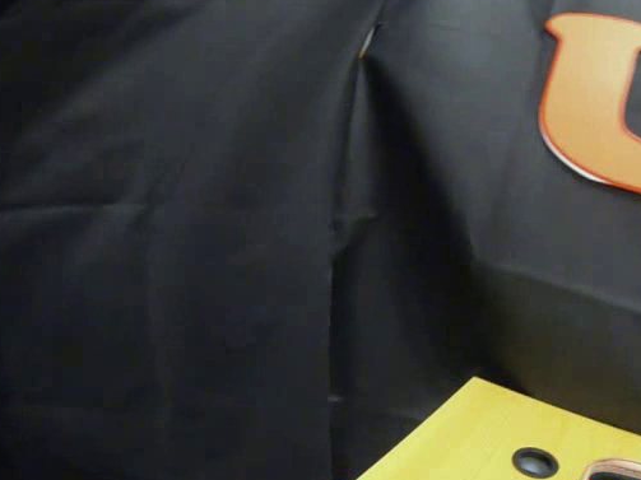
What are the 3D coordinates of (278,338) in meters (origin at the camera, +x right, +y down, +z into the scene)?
(-0.061, 0.144, 0.534)

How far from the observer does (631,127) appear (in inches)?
13.75

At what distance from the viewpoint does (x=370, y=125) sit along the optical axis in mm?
541

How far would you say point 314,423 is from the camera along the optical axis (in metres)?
0.563

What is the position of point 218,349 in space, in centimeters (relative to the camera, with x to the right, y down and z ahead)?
(-14.4, 15.2, 51.6)

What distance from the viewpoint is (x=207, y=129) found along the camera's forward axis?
0.480m

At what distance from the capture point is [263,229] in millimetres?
516

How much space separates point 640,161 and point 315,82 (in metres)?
0.418

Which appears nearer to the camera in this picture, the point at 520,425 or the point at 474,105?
the point at 520,425

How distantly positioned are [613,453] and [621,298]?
0.212 metres

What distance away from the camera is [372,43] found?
0.534 metres

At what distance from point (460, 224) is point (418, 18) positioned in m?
0.355

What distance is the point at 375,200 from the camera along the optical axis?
1.813 feet

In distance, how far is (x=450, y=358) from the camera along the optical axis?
526 millimetres

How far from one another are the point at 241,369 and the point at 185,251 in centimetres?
19.2

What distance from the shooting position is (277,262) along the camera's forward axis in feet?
1.720

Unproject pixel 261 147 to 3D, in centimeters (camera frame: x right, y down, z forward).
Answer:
(-8.2, -13.3, 50.4)

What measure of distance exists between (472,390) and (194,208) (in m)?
0.438

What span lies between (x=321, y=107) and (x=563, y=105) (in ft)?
0.998

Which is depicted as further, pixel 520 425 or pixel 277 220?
pixel 277 220

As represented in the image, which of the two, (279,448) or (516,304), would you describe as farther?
(279,448)
